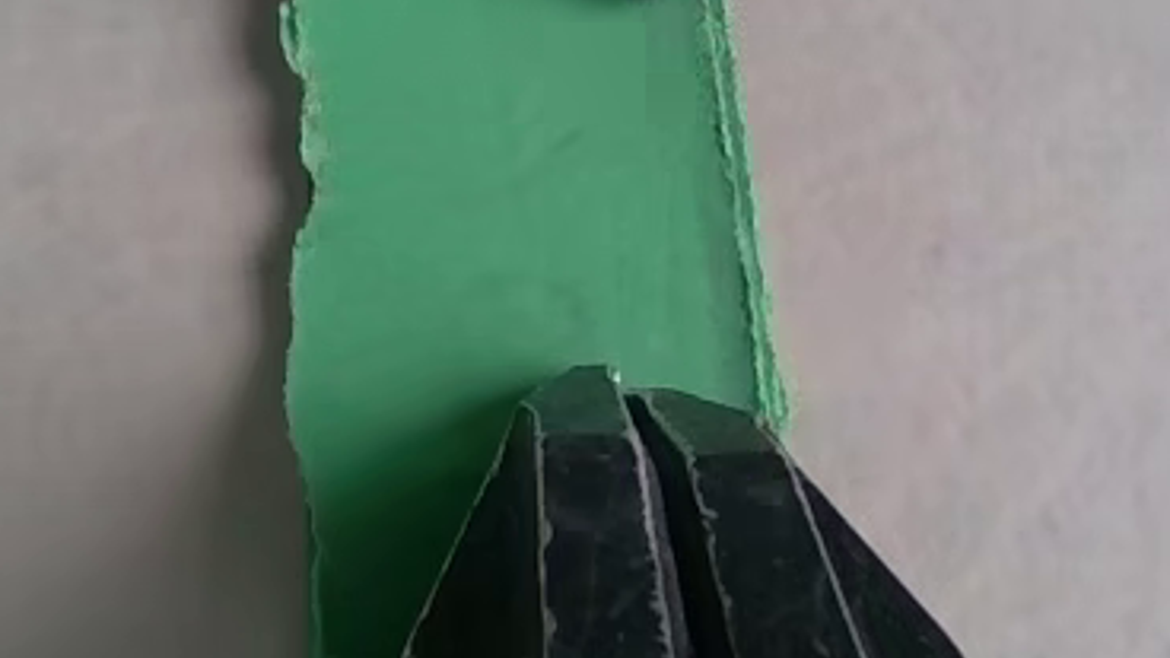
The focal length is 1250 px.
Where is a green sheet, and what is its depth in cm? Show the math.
Location: (526, 150)
Edges: (302, 125), (736, 88)
Span in pixels = √((736 − 302)² + (125 − 88)²) = 436 px
Physical span ≈ 3.9 cm
Depth = focal length × physical span / span in pixels = 1250 × 3.9 / 436 = 11.2 cm
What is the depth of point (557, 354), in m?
0.10
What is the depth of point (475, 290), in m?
0.11
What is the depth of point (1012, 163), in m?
0.11
